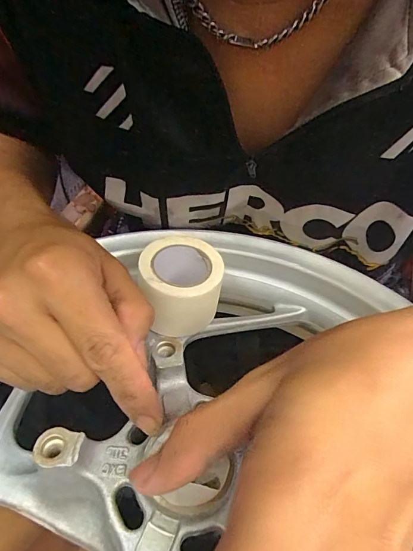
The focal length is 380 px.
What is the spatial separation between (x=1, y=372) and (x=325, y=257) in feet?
0.770

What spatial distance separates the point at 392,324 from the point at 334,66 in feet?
0.408

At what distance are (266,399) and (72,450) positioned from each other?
0.324 ft

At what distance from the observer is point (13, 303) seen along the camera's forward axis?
162mm

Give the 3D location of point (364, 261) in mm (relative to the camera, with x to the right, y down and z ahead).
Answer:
(121, -11, 290)

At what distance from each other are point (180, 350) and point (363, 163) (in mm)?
154

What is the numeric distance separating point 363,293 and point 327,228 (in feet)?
0.181

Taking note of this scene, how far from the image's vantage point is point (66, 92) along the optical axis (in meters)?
0.253

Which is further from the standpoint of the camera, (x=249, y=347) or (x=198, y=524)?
(x=249, y=347)

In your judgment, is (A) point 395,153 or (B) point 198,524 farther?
(A) point 395,153

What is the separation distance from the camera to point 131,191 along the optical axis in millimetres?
296

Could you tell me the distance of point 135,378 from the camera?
17.1 cm

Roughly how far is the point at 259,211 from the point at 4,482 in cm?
23.7

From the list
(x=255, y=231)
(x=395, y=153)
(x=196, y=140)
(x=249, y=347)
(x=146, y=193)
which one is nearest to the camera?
(x=395, y=153)

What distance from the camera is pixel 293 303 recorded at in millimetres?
310

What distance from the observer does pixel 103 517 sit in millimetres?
187

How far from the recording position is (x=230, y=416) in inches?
5.46

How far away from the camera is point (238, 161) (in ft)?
0.793

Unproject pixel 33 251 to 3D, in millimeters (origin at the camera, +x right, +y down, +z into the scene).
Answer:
(-78, -11, 172)

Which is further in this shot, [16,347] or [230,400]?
[16,347]

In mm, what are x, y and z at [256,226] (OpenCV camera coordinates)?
(41, -40, 311)

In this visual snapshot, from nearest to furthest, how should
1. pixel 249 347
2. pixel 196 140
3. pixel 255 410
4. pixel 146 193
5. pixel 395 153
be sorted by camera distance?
pixel 255 410 → pixel 395 153 → pixel 196 140 → pixel 146 193 → pixel 249 347

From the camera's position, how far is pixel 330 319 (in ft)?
0.977
